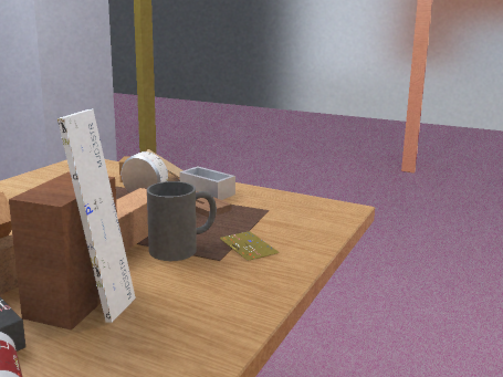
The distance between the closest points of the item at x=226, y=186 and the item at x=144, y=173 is 1.9 in.
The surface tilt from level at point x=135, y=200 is 1°.
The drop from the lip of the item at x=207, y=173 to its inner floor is 1.2 in.
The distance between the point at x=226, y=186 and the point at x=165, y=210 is 10.9 in.
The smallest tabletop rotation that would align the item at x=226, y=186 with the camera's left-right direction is 37°.
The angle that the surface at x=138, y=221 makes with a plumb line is 0°.
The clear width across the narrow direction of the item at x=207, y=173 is 1.5 in.
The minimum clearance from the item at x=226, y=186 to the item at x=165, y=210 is 6.8 in.
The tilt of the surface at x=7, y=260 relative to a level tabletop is 90°.
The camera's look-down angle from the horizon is 19°.
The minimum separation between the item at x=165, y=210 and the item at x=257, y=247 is 1.2 in.
